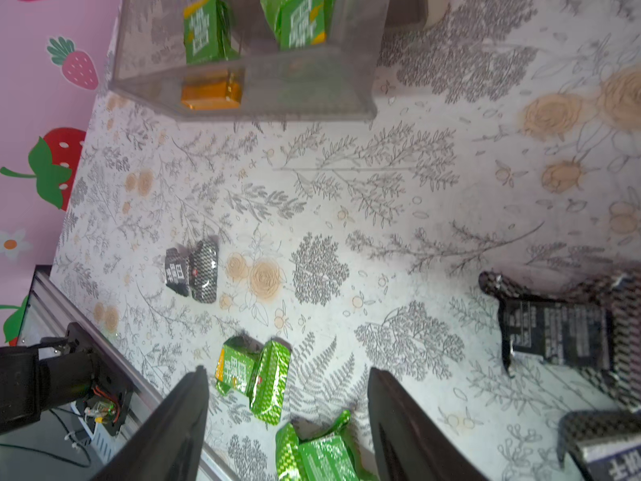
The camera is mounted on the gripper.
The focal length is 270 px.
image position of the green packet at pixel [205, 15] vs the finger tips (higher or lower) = higher
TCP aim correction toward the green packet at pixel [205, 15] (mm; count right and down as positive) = [-62, -136]
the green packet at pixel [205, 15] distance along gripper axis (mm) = 190
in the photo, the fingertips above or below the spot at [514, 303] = below
